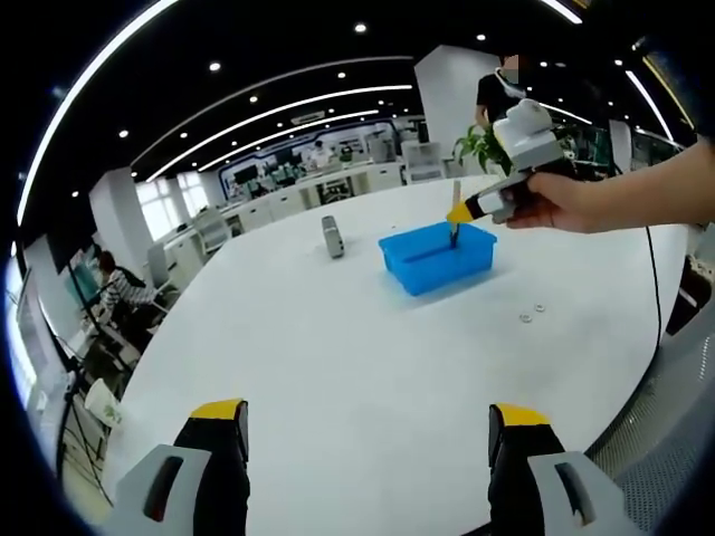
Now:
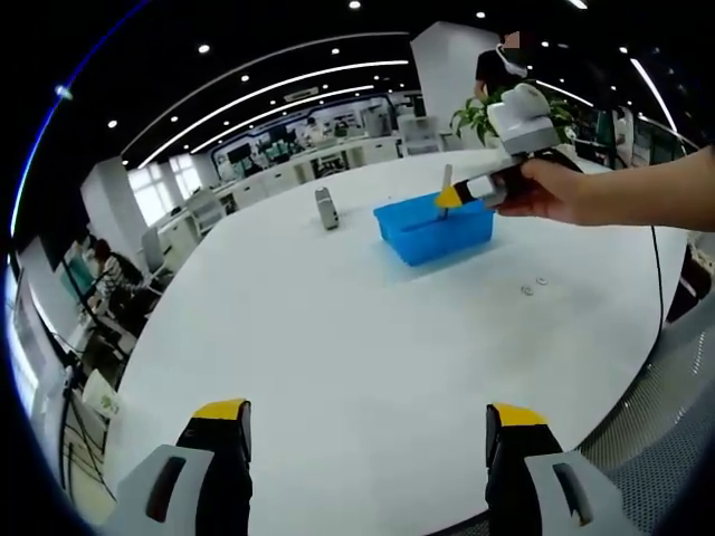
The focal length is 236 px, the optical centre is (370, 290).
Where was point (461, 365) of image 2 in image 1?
[462, 389]
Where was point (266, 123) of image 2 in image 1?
[273, 145]
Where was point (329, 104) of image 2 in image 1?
[334, 128]
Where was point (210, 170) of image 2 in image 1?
[217, 189]
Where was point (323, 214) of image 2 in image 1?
[329, 243]
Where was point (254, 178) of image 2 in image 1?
[260, 200]
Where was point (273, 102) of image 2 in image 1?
[280, 124]
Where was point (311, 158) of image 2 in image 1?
[316, 182]
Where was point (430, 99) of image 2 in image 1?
[432, 126]
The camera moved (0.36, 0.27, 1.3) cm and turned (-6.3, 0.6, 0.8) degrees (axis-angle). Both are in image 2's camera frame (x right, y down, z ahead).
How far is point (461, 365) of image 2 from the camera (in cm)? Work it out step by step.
Same point in image 1: (462, 389)
Lens distortion: too large to triangulate
Estimated depth ≈ 19.6 cm
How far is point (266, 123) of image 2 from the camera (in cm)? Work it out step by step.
Same point in image 1: (273, 145)
Lens distortion: too large to triangulate
Estimated depth ≈ 404.5 cm
